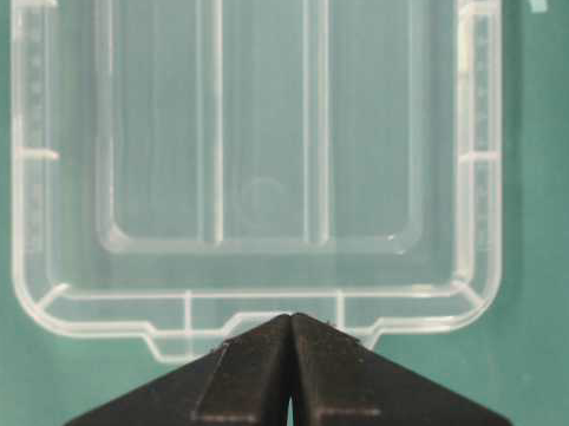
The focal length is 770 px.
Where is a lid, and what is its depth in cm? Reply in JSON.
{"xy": [234, 161], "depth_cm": 30.8}
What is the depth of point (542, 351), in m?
0.323
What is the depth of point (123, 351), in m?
0.308
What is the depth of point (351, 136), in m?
0.311
